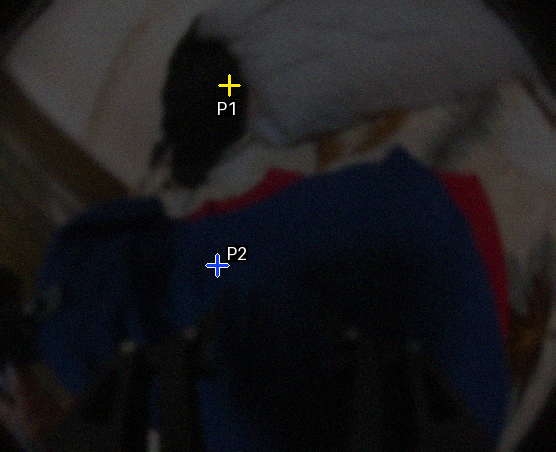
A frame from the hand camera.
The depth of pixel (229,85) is 32 centimeters.
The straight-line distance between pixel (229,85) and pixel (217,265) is 35 centimeters.
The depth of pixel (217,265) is 16 centimeters.
